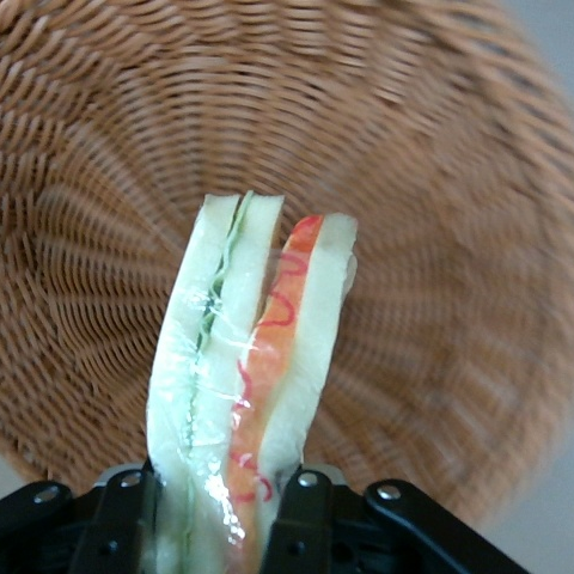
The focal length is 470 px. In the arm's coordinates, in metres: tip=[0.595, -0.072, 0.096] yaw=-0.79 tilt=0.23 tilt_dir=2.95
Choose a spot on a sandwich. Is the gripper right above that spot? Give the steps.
Sandwich: at (245, 384)
Where the gripper would land: (230, 441)
Error right in the picture ≈ 0.012 m
Error up in the picture ≈ 0.036 m
Picture right, in the arm's axes = (cos(yaw), sin(yaw)) = (cos(-0.79), sin(-0.79)) = (0.704, -0.710)
Picture up, in the arm's axes = (-sin(yaw), cos(yaw)) = (0.710, 0.704)
Move = error right × picture right + error up × picture up = 0.012 × (0.704, -0.710) + 0.036 × (0.710, 0.704) = (0.034, 0.017) m
Target = tip + move = (0.595, -0.072) + (0.034, 0.017) = (0.629, -0.055) m
Length of the move = √(0.034² + 0.017²) = 0.038 m
Lined up (within 0.02 m)? 0.038 ≥ 0.02, so no
